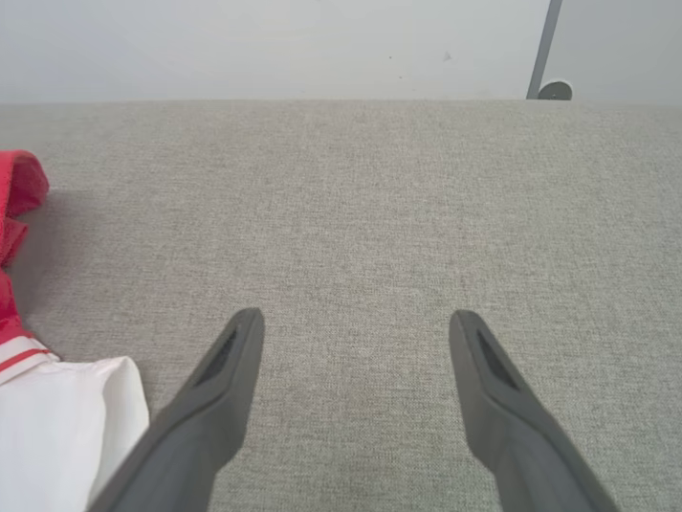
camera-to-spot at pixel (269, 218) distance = 26.9 cm
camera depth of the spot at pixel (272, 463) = 18.4 cm
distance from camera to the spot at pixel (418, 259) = 24.6 cm
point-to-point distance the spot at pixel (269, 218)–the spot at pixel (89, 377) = 11.9 cm
